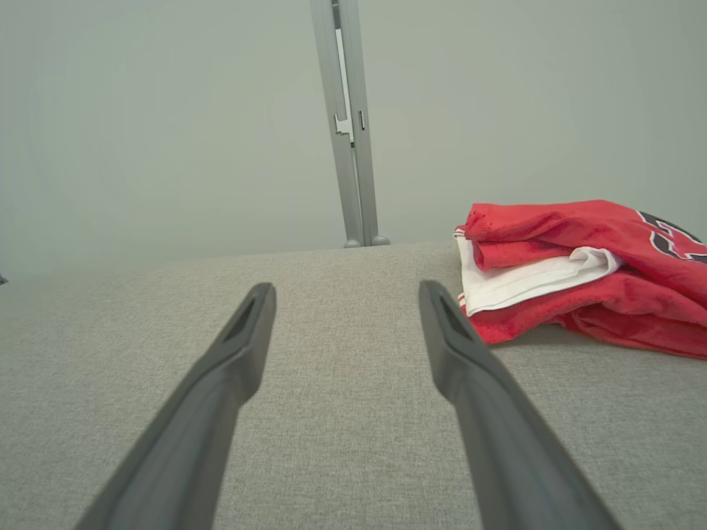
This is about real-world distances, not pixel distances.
point-to-point distance the spot at (261, 419)–the spot at (627, 384): 25 cm
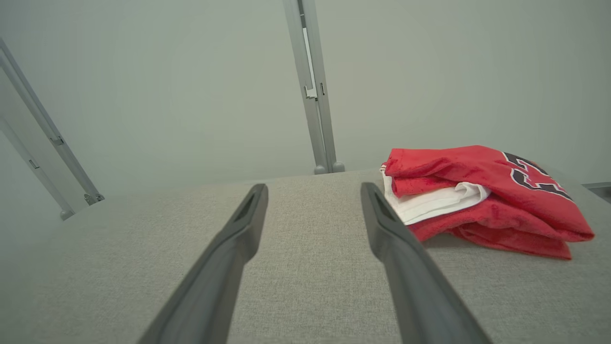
point-to-point distance the spot at (216, 59)–the spot at (233, 75): 5 cm
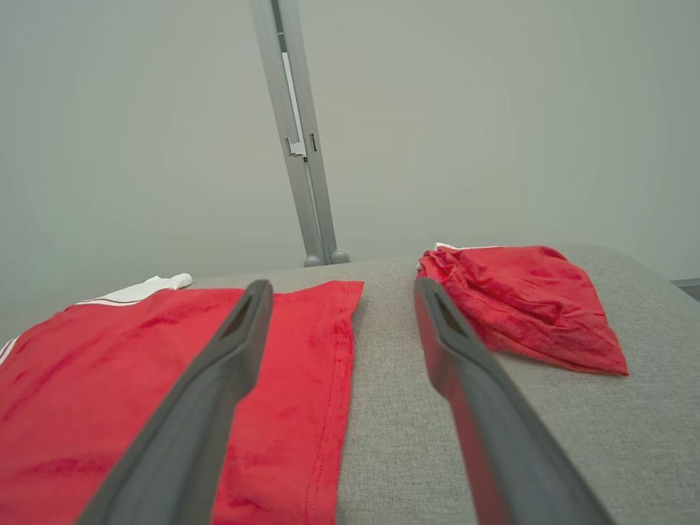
point-to-point distance the spot at (440, 183)–the spot at (609, 292): 35 cm
